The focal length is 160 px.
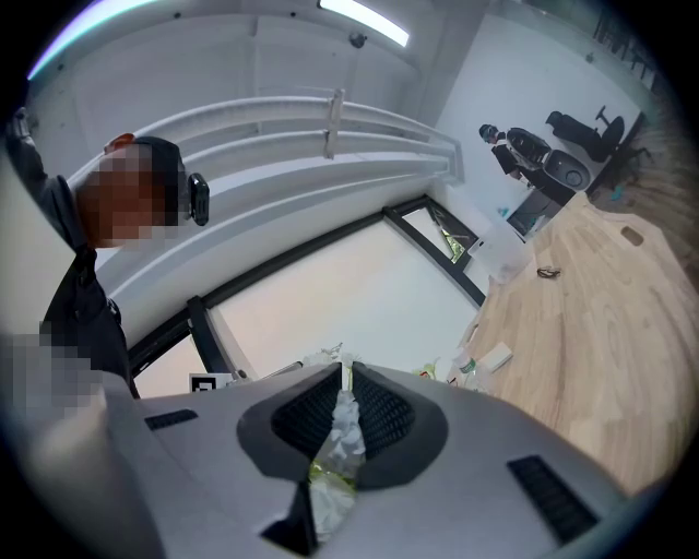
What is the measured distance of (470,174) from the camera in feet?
6.04

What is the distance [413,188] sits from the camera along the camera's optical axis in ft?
4.94

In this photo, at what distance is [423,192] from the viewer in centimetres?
174.7

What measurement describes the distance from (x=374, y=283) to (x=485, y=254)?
2.242ft

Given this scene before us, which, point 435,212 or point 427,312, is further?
point 435,212

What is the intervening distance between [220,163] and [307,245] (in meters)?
0.68

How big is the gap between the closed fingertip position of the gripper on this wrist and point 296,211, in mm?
881

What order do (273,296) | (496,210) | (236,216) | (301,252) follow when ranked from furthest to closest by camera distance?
(496,210), (301,252), (273,296), (236,216)

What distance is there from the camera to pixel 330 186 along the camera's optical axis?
1.05 m

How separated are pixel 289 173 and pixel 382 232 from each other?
34.42 inches

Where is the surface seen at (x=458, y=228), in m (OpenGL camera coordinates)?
(1.263, 0.617, -1.685)

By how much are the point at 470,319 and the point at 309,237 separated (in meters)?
1.37

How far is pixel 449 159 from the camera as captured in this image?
1.95 metres

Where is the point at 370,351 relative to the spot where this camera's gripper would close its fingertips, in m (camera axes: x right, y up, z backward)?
(0.122, -0.343, -0.782)

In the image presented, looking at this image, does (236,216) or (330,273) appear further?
(330,273)

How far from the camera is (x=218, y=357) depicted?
1.980 feet

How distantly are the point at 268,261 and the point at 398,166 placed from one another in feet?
4.90

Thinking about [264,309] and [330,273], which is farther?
[330,273]

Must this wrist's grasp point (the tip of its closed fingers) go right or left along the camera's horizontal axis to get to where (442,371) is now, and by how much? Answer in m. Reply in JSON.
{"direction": "right", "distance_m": 0.593}

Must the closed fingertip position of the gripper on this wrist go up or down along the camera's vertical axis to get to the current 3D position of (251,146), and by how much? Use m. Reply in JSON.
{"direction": "up", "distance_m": 0.677}

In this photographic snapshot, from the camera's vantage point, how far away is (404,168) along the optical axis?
4.938ft

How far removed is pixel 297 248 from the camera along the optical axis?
104.2cm

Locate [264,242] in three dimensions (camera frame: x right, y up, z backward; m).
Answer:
(-0.468, 0.210, -0.830)

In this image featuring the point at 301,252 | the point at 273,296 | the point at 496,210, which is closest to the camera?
the point at 273,296

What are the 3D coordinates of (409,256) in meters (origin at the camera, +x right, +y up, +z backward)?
(0.487, 0.210, -1.317)

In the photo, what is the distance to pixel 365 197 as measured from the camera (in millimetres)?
1129

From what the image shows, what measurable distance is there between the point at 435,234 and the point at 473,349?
1.58 m
